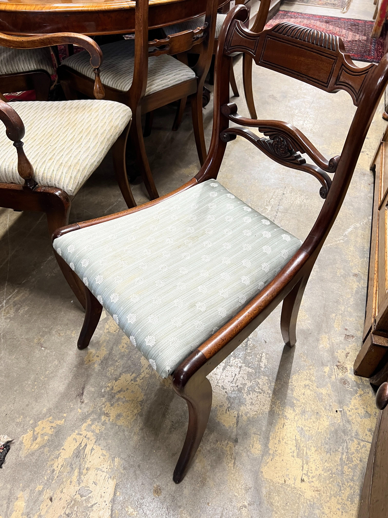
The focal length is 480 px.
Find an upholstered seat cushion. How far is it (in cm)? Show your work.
Location: (178, 267)
Edges: (91, 290), (296, 238)
Span in pixels = √((296 - 91)² + (290 - 238)²) = 211 px
True span ≈ 47.5 cm
Distance = focal length × true span / span in pixels = 480 × 47.5 / 211 = 108.1 cm
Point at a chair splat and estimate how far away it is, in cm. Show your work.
Location: (282, 145)
Edges: (221, 111), (334, 172)
Span in pixels = √((334 - 221)² + (172 - 111)²) = 128 px
True span ≈ 29.4 cm
Distance = focal length × true span / span in pixels = 480 × 29.4 / 128 = 110.2 cm
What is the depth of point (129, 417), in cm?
131.0
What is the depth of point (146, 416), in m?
1.317
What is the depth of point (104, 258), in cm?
108.1
